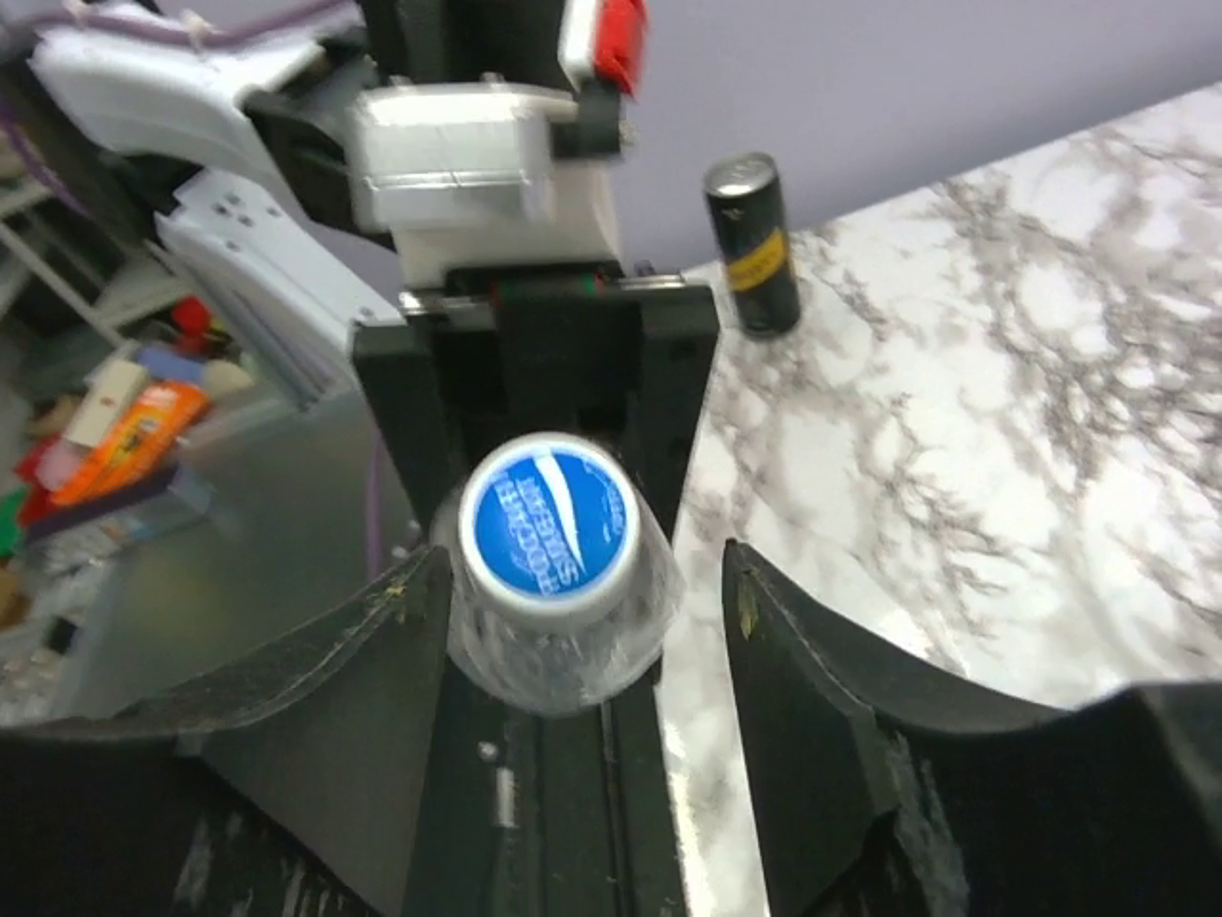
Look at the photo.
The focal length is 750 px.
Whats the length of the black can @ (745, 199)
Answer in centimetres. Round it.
15cm
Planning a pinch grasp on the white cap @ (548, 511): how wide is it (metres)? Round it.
0.03m
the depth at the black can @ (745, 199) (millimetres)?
532mm
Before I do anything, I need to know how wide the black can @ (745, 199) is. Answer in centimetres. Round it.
5cm
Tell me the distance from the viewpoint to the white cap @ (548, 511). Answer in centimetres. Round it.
12cm
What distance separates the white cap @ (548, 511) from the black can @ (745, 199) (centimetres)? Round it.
47cm
